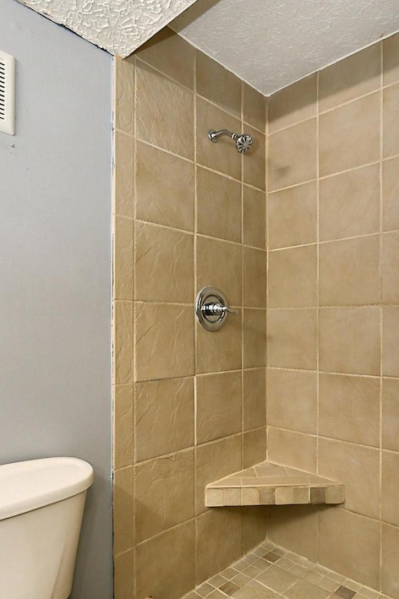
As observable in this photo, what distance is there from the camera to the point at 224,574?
5.36ft

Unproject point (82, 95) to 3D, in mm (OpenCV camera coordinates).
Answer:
(-354, -619, 1333)

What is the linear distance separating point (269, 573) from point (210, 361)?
3.02 ft

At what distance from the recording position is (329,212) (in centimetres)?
172

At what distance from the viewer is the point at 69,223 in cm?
128

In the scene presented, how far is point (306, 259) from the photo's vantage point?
70.3 inches

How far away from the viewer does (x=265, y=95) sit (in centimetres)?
198

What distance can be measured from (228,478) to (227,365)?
0.47 m

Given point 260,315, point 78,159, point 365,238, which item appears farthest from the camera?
point 260,315

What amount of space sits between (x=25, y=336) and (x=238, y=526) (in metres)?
1.23

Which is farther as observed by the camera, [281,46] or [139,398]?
[281,46]

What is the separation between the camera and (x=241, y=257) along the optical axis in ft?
5.93

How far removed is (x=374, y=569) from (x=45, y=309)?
1528mm

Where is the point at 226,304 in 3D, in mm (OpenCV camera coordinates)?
(117, 24, 1722)

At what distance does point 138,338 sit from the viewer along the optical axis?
4.63 ft

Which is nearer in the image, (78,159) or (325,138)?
(78,159)

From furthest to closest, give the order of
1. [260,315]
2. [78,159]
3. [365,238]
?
[260,315] > [365,238] > [78,159]

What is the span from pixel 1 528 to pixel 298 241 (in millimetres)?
1474

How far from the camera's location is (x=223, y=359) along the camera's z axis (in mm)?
1697

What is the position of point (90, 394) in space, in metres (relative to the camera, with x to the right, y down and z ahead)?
(-0.34, 0.30, 1.29)

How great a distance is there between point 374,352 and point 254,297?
1.87ft

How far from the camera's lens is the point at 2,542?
0.93 metres

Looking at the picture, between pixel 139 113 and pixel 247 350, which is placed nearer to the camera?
pixel 139 113
